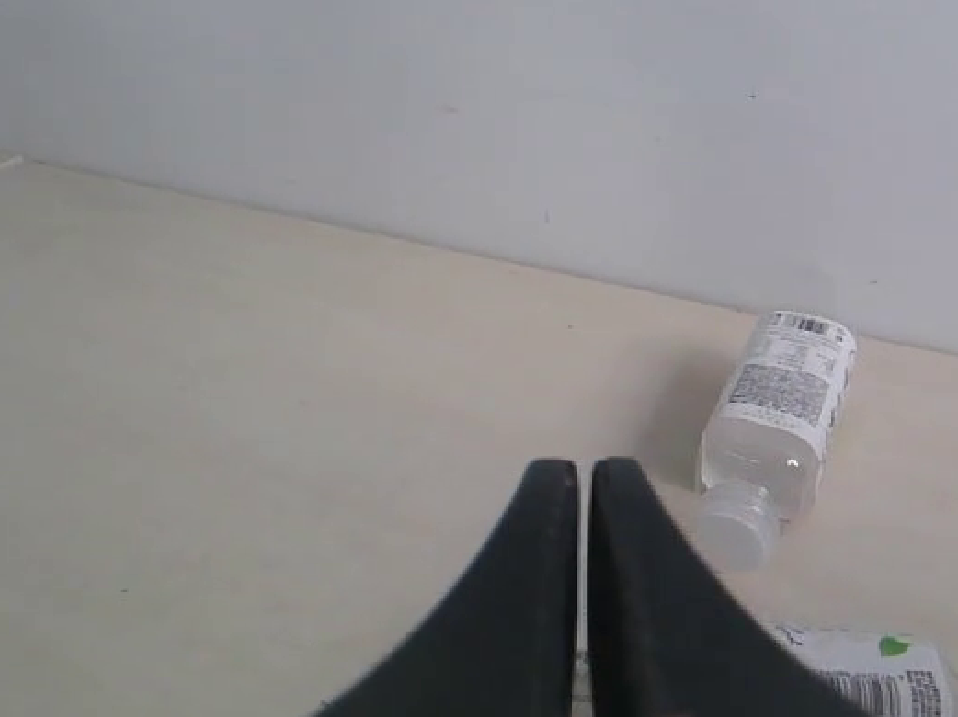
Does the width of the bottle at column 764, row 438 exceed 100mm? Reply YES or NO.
NO

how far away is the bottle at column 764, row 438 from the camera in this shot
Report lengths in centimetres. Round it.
47

